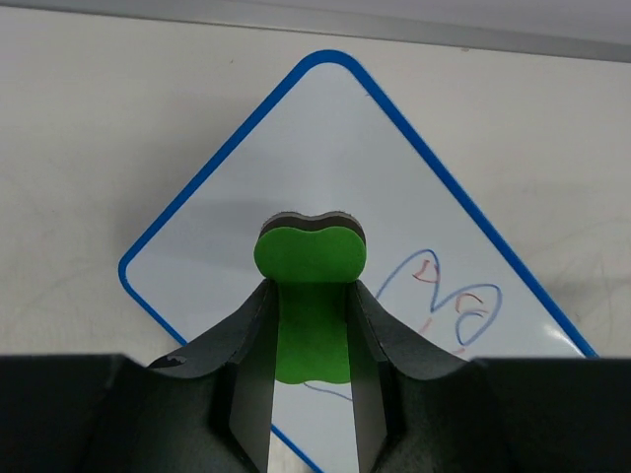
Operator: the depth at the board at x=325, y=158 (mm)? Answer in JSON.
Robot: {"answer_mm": 202}
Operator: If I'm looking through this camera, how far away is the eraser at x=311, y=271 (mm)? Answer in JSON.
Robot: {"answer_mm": 132}
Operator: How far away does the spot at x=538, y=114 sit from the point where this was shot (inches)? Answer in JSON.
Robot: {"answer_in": 16.2}
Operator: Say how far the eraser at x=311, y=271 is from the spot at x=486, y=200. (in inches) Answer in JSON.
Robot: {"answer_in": 12.1}
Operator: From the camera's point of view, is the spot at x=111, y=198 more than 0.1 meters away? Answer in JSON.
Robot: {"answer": true}
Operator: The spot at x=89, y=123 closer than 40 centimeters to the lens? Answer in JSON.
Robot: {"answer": true}
